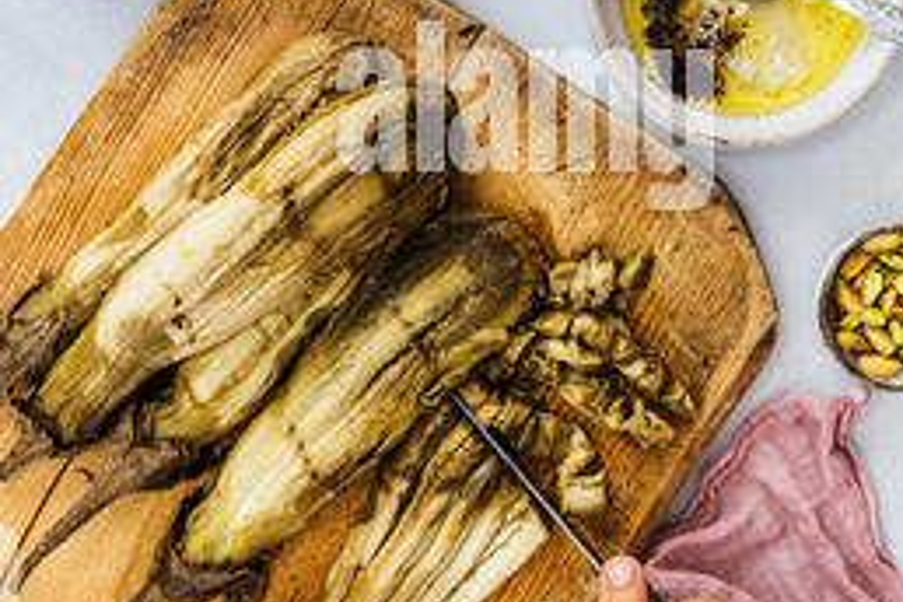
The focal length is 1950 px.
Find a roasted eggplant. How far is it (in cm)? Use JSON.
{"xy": [246, 362], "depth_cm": 72.5}
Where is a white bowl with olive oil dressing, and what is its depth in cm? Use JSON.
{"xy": [778, 33], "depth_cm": 76.7}
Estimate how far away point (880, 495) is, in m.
0.793
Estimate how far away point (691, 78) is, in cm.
76.5
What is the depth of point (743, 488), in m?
0.779
